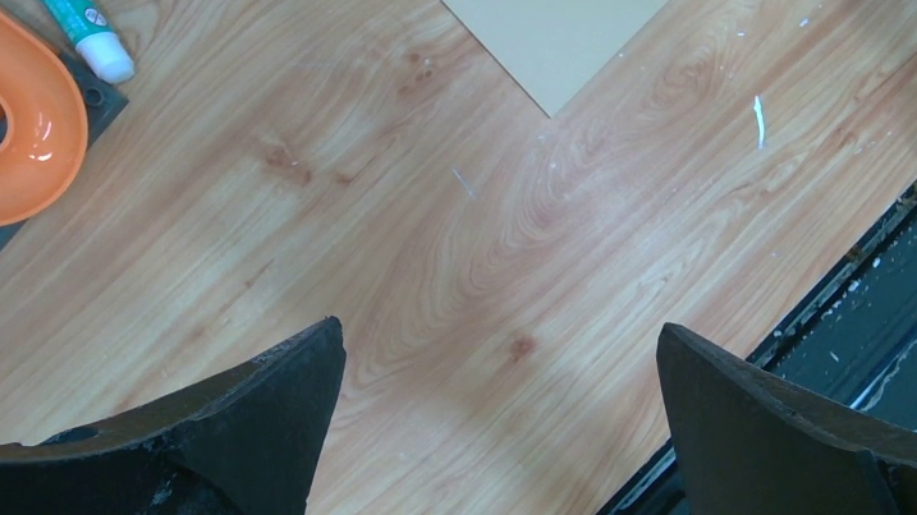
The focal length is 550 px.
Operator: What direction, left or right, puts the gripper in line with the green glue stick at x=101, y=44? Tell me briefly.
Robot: Left, that's it.
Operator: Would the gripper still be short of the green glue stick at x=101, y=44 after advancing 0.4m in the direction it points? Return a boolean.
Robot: False
